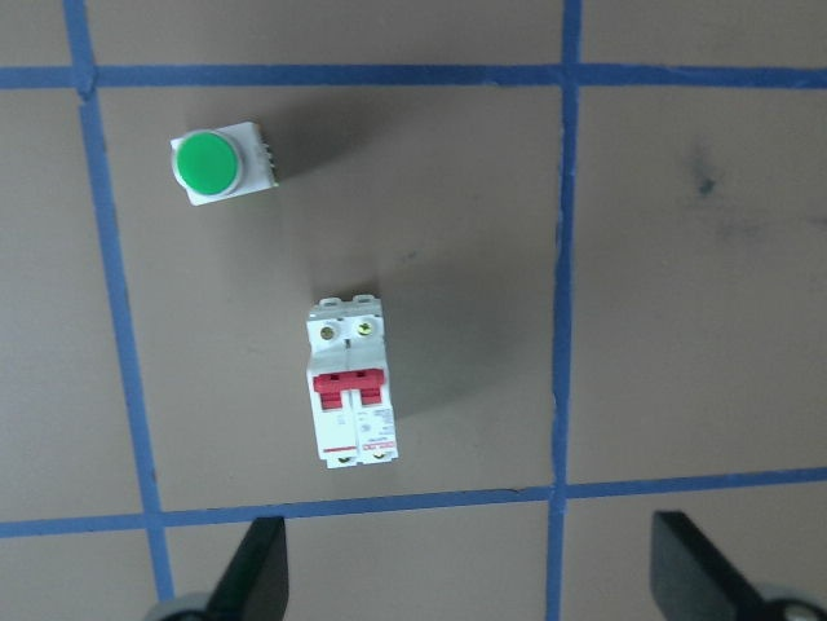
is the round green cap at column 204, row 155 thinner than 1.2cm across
No
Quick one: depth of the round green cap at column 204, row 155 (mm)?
242mm
